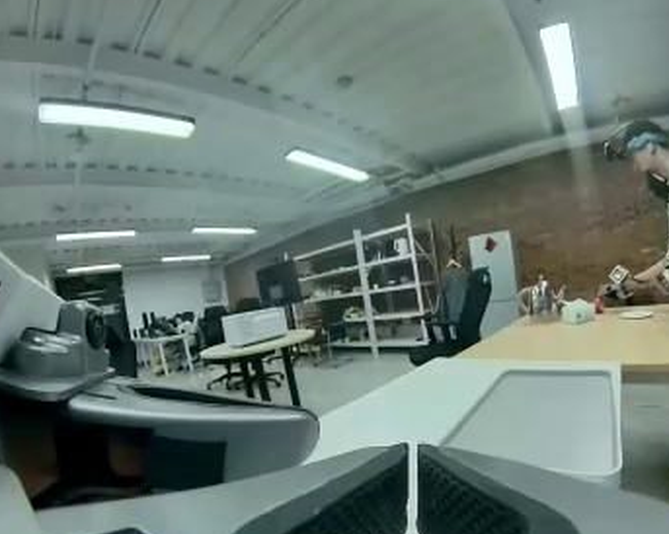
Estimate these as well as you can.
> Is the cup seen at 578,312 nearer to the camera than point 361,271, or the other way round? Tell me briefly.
I'd say the cup seen at 578,312.
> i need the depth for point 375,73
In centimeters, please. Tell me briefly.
233 cm.
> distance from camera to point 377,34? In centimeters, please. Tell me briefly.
Point 377,34 sits about 188 cm away.
